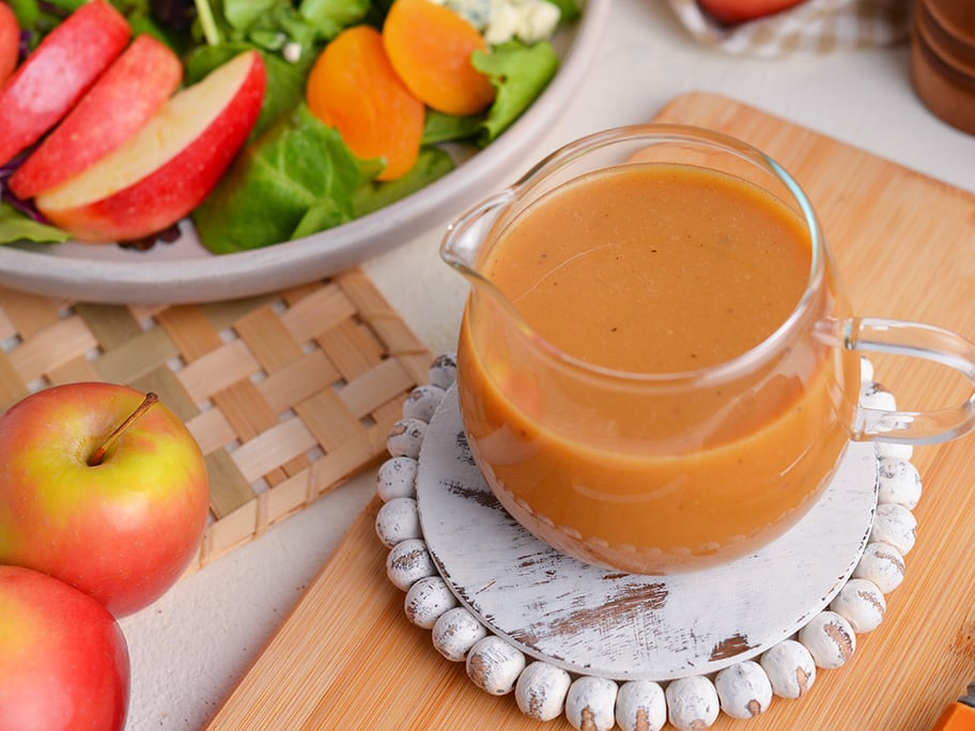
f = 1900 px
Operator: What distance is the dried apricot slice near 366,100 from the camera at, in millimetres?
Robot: 522
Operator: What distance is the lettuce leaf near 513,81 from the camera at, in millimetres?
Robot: 514
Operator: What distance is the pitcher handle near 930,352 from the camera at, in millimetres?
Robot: 381
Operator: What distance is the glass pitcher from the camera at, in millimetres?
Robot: 381
